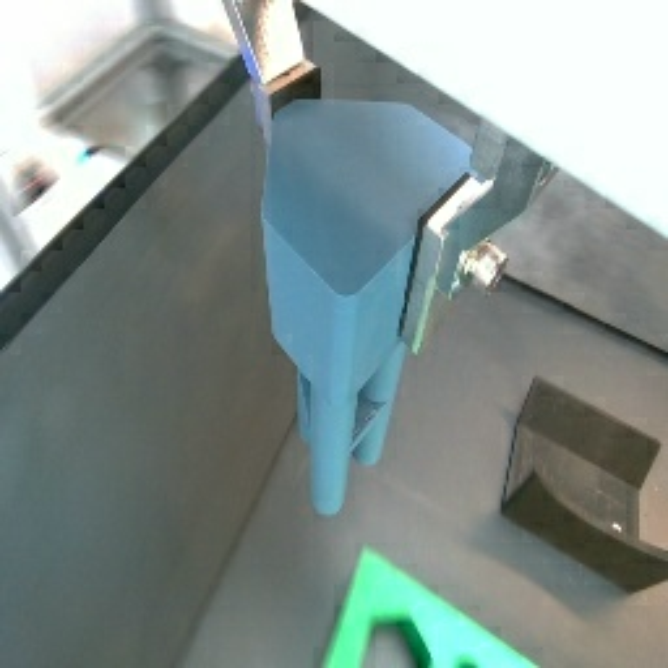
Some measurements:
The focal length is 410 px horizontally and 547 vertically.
In terms of distance from the camera, does point (116, 541) exceed point (335, 116)?
Yes

Which sits further from the lens, point (424, 507) or point (63, 343)?
Point (424, 507)

What distance is point (173, 74) from the camera at?
~733 millimeters

Range to point (92, 583)?
~282 millimeters

Give the depth of point (361, 228) relative to the camera.
~131 millimeters

In the actual world, point (424, 507) is how far from point (335, 116)?
~309 millimeters

Distance between point (63, 343) and point (92, 583) please
~127 millimeters

